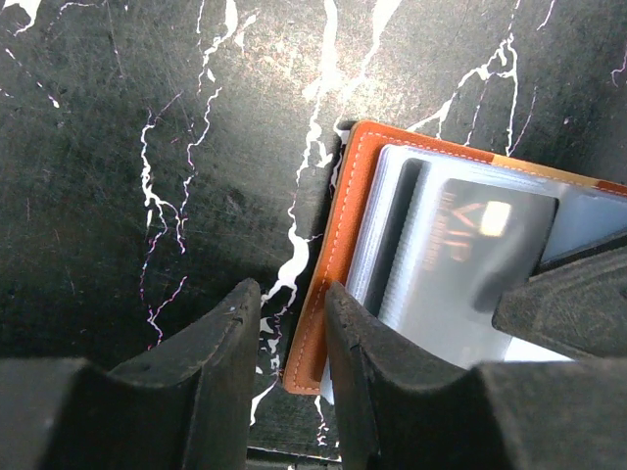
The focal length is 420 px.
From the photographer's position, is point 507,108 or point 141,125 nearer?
point 141,125

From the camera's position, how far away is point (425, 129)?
0.150 meters

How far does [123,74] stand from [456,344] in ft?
0.481

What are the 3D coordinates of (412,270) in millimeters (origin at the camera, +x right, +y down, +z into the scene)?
(34, 12, 148)

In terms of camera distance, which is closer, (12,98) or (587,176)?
(12,98)

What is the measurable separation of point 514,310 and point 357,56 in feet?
0.310

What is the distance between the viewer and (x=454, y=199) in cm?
14.4

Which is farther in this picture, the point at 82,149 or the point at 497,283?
the point at 497,283

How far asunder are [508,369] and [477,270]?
5.06 inches

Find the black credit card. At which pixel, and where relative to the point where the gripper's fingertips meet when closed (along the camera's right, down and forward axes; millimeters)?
(468, 246), offset (63, -15, 2)

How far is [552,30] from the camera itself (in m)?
0.152

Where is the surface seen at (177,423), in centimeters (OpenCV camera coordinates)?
(-1.7, 2.4, 5.2)

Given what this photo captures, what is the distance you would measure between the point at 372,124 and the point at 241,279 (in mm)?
69

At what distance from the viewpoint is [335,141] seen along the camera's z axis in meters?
0.143

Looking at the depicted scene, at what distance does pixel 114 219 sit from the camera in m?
0.132

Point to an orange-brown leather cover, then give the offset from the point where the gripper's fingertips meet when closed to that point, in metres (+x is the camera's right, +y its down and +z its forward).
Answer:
(343, 216), offset (0.019, -0.025, -0.001)

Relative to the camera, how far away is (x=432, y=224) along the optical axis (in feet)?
0.475

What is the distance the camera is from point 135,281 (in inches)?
5.45

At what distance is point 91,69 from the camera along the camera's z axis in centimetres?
11.9
